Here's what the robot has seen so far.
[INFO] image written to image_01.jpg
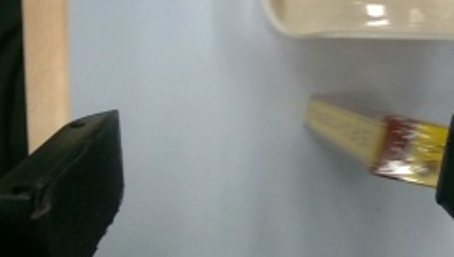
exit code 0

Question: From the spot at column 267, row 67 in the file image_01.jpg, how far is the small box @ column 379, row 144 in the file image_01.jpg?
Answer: 0.129m.

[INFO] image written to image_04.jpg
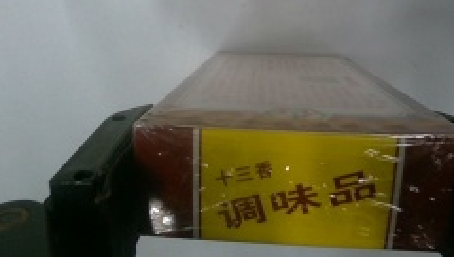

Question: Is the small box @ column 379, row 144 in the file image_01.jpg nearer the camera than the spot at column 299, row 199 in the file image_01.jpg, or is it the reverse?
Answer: The small box @ column 379, row 144 in the file image_01.jpg.

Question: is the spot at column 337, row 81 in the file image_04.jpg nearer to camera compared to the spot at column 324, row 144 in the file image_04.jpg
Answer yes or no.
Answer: No.

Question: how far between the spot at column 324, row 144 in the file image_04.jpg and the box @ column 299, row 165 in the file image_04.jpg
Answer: 0.006m.

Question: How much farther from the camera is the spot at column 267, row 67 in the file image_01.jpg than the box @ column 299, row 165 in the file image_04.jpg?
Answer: 0.191m.

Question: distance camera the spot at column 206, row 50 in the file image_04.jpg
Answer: 0.192m.

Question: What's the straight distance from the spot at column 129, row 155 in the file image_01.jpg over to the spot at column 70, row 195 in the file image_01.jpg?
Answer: 0.198m.

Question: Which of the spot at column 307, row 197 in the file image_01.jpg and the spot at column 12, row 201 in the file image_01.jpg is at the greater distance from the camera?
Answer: The spot at column 307, row 197 in the file image_01.jpg.

